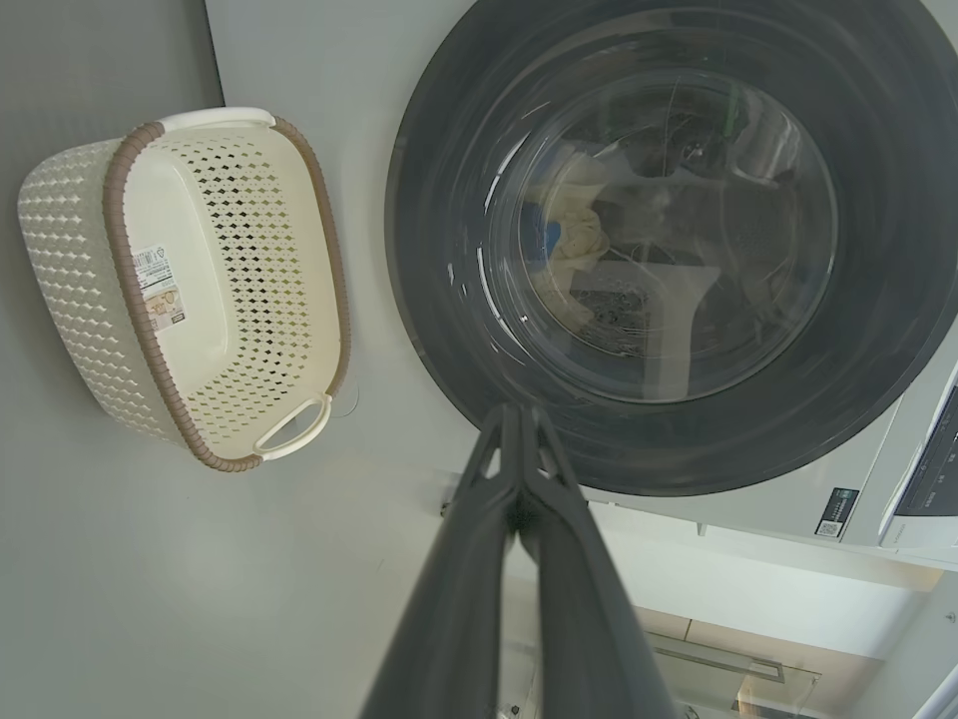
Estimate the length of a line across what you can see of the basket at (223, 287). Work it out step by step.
Actual span ~ 24.6 cm
Edges: (63, 341), (337, 249)
Apparent span = sqrt((337 - 63)**2 + (341 - 249)**2) = 289 px
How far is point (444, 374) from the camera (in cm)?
50.4
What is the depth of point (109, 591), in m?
0.483
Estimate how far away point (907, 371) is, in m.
0.397
